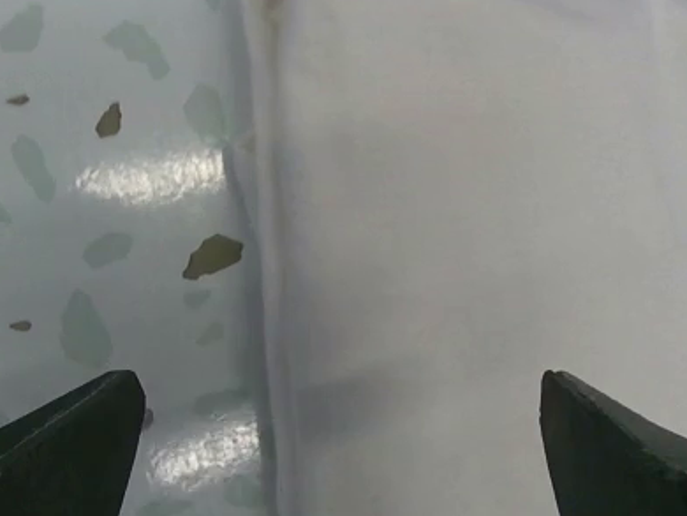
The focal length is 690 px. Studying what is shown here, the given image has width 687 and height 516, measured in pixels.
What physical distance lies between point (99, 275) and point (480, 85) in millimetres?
130

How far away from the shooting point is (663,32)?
0.264 metres

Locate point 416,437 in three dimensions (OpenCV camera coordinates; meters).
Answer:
(0.023, 0.057, 0.215)

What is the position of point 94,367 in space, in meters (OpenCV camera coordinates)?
(-0.070, 0.031, 0.196)

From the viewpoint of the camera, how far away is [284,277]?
0.690 ft

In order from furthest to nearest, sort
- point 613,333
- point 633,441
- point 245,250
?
point 613,333 → point 245,250 → point 633,441

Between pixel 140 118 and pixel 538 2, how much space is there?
0.142 meters

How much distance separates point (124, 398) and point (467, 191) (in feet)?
0.414

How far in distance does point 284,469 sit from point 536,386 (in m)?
0.088

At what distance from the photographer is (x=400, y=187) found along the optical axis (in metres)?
0.210

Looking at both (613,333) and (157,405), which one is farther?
(613,333)

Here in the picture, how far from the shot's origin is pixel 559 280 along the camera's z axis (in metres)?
0.234

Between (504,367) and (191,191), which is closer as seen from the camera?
(191,191)

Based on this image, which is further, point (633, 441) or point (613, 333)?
point (613, 333)

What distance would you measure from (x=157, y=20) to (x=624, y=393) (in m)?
0.199

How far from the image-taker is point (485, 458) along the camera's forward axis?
0.729ft

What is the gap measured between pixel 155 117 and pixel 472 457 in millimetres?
144

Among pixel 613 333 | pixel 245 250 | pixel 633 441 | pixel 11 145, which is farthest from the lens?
pixel 613 333

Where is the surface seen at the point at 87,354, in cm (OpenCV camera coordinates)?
(-7.2, 2.7, 19.5)

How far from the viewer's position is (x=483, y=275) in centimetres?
22.1

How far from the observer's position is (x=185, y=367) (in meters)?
0.205

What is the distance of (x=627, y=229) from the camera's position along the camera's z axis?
24.8cm

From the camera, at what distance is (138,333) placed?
0.655 feet
